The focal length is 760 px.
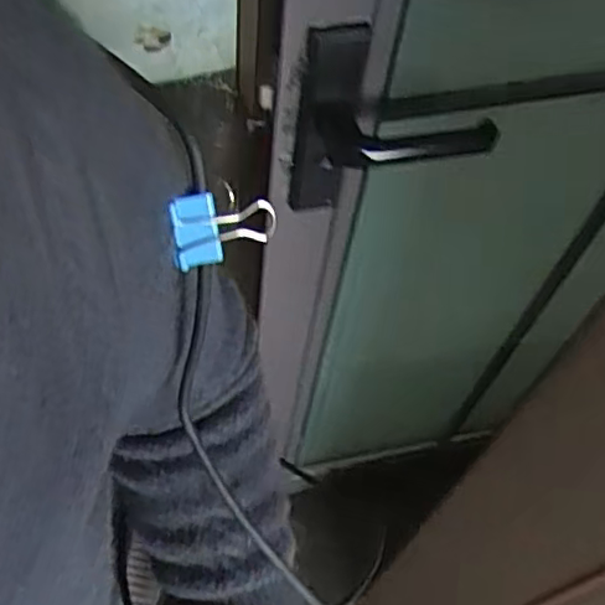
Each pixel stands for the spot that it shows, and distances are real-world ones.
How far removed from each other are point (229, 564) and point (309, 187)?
0.310 m

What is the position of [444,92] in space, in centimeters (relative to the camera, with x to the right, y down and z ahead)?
(10.8, -16.0, 58.7)

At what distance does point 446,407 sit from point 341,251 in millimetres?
547

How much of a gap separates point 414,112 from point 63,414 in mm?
433

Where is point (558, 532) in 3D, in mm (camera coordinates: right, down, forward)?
(392, 353, 1188)

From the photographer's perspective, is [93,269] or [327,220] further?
[327,220]

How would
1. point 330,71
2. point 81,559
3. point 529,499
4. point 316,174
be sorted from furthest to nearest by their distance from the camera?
point 529,499
point 316,174
point 330,71
point 81,559

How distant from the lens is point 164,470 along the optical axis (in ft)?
1.336

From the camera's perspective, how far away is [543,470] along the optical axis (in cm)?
120.0

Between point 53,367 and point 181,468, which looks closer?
point 53,367

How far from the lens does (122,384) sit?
0.236m

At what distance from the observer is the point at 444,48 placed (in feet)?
1.869

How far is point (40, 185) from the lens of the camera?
197 mm

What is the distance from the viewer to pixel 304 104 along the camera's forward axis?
20.39 inches

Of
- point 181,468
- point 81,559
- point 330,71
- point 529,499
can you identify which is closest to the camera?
point 81,559

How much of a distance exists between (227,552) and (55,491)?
0.203 m

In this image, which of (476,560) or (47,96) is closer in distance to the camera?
(47,96)

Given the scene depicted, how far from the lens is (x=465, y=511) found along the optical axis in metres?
1.258

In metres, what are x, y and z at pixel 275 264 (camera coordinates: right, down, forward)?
(-0.024, -0.034, 0.681)

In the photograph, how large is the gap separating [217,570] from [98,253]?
247mm

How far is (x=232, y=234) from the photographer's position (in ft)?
0.853

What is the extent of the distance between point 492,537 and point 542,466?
0.144 m

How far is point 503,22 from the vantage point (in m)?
0.542
